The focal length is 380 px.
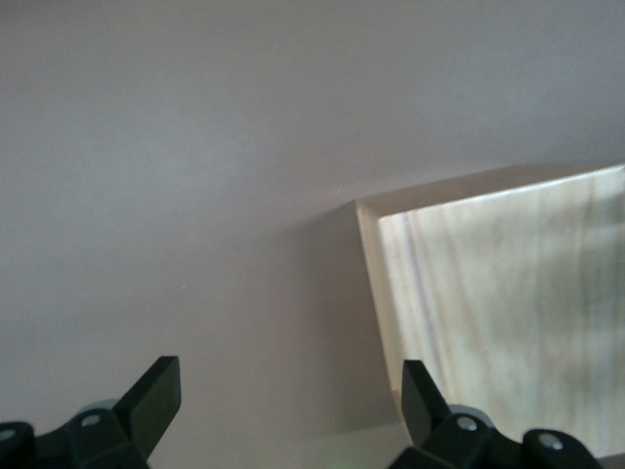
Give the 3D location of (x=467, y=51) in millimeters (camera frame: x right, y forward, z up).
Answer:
(229, 566, 283)

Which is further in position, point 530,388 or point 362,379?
point 362,379

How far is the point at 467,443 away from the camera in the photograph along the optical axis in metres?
0.098

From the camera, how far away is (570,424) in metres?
0.449

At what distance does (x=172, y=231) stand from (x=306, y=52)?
0.351m

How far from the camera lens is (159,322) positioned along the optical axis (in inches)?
25.57

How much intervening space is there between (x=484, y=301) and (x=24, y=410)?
799 mm

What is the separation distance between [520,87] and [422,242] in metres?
0.351

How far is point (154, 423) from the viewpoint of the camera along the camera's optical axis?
0.421 ft

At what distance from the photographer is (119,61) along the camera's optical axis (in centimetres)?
57.1

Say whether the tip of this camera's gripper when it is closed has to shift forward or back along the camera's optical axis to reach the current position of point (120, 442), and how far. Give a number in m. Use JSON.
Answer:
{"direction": "back", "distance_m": 0.069}

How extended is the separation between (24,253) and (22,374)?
0.734 ft

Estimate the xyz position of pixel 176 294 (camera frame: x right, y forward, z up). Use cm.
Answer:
(-23.6, 64.0, -9.5)

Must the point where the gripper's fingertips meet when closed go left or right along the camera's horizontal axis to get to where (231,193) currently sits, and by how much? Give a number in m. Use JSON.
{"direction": "left", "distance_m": 0.124}

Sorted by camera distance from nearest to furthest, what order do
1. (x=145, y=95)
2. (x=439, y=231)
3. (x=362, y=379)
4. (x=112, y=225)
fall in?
(x=439, y=231), (x=145, y=95), (x=112, y=225), (x=362, y=379)

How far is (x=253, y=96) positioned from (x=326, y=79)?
11.5cm

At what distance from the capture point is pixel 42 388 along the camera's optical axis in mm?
674

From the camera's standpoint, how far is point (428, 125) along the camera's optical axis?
58.7cm

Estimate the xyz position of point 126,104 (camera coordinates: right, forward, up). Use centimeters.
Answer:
(-29.3, 58.3, 20.9)

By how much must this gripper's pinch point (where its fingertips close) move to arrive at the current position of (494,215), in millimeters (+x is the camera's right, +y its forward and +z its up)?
(201, 236, 87)

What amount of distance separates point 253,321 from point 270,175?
250mm

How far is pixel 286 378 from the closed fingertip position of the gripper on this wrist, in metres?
0.537

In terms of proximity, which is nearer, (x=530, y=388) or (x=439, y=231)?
(x=439, y=231)

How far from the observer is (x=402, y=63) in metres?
0.570

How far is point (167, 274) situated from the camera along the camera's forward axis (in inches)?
24.94

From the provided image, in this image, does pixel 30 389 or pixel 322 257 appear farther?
pixel 30 389

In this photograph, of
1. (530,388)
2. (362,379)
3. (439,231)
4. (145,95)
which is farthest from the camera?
(362,379)
